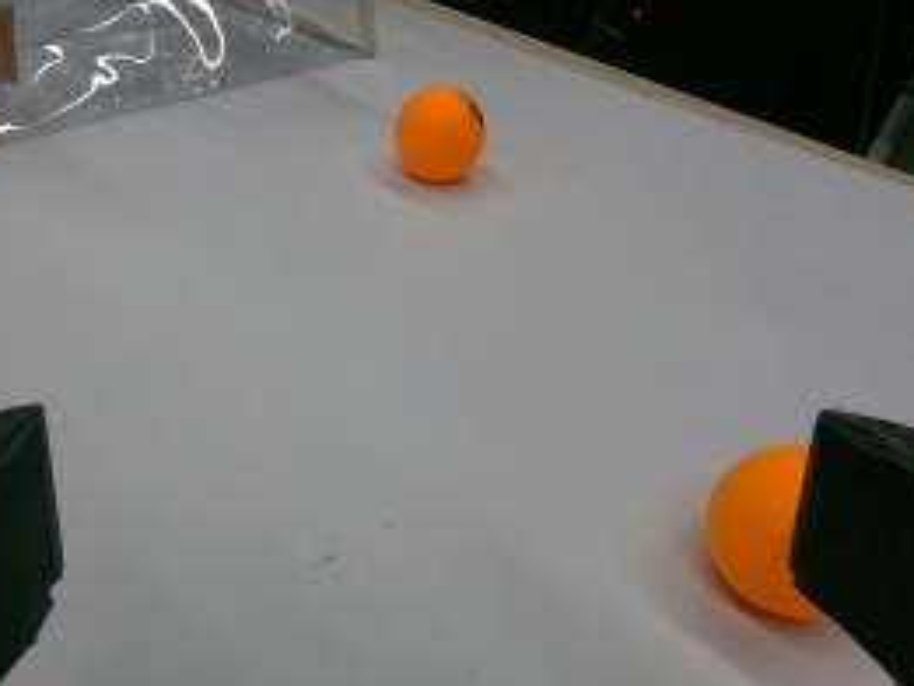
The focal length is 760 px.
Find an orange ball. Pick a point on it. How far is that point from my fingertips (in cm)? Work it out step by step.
Where the fingertips would meet: pixel (419, 432), depth: about 11.2 cm
Orange ball: pixel (754, 495), depth: about 17.2 cm
Ahead = object depth - fingertip depth = 17.2 - 11.2 = 6.0 cm
Right of the fingertips: about 8.1 cm
Down from the fingertips: about 1.8 cm
Straight-line distance = sqrt(ahead^2 + right^2 + down^2) = sqrt(6.0^2 + 8.1^2 + 1.8^2) = 10.2 cm
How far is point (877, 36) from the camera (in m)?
1.413
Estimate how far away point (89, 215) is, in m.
0.292
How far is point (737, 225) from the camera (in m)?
0.339
